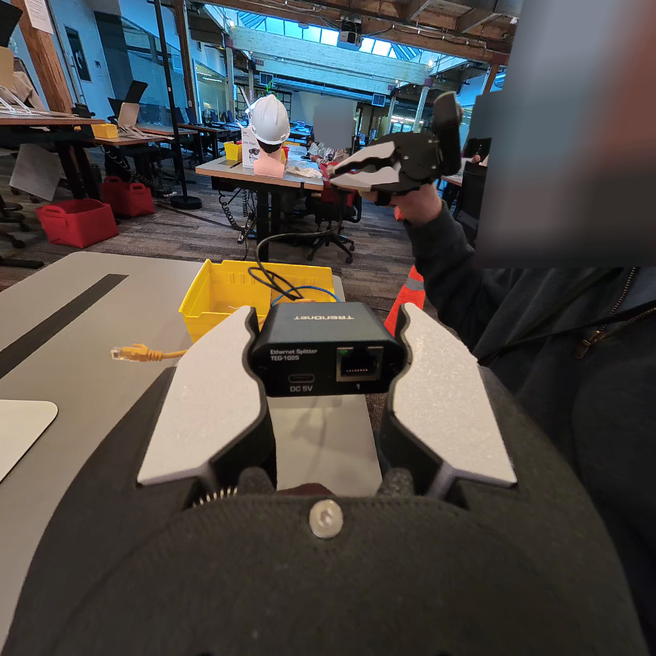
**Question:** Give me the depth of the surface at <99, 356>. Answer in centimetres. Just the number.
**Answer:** 47.9

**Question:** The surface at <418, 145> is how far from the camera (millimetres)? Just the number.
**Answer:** 402

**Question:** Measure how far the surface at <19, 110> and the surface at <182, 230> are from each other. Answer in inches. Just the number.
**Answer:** 48.7

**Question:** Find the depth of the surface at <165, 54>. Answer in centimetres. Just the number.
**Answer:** 271.4

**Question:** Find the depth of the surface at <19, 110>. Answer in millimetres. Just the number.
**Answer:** 1855

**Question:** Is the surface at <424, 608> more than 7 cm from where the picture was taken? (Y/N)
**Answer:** N

